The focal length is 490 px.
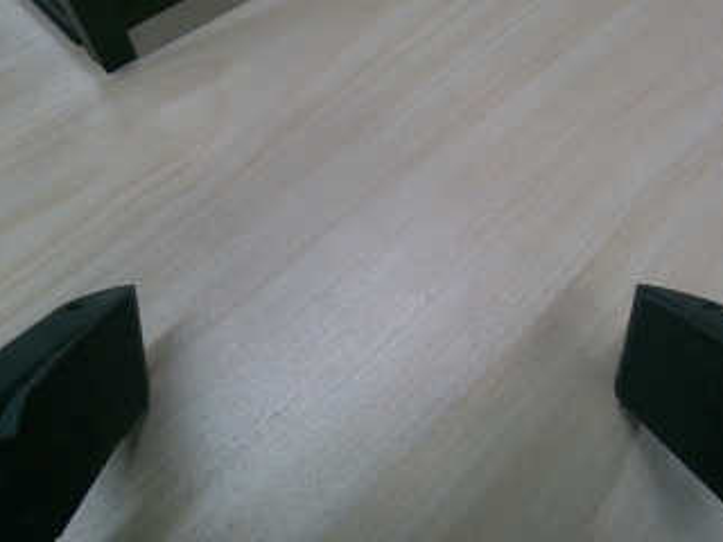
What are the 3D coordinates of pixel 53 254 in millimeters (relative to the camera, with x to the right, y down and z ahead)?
(-71, -4, 109)

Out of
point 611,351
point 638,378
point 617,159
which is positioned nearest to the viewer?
point 638,378

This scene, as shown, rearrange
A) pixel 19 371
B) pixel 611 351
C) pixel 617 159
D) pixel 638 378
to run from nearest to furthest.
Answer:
pixel 19 371 → pixel 638 378 → pixel 611 351 → pixel 617 159

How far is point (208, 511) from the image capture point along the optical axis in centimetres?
8.8

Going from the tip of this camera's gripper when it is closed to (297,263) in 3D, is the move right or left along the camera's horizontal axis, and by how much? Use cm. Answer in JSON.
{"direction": "left", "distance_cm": 1.8}

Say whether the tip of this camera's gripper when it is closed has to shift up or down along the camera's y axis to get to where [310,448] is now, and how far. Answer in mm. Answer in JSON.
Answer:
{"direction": "down", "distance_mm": 27}

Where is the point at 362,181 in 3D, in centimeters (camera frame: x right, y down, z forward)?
(0.0, -2.2, 12.2)

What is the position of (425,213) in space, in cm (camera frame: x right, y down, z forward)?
(1.5, -1.4, 11.9)

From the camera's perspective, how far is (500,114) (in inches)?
5.29

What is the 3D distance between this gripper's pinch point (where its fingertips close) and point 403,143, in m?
0.044

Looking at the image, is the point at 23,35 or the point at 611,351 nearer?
the point at 611,351

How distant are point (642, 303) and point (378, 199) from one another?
0.199 ft

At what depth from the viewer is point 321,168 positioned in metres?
0.123

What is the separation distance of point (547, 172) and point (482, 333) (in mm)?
48

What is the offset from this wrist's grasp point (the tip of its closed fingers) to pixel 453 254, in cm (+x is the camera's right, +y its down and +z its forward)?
(1.8, -1.1, 0.1)

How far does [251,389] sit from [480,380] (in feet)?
0.153

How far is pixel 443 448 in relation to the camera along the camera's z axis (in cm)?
9.6

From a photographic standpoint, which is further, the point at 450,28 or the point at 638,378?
the point at 450,28

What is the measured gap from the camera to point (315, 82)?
0.137m

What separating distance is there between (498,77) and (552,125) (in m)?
0.021

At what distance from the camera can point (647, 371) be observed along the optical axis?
0.272 feet

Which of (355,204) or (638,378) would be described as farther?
(355,204)

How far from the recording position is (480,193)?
0.402 ft

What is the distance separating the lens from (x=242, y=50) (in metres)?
0.141

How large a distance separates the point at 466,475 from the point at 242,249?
67 mm

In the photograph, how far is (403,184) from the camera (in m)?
0.123

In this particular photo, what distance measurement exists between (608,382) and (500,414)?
0.024 meters
